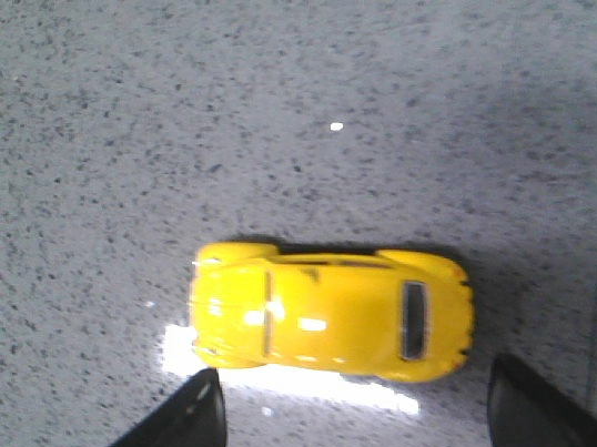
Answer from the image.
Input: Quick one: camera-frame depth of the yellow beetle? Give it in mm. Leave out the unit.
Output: 180
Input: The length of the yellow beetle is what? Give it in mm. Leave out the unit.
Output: 103
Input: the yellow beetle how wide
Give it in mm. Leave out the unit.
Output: 40
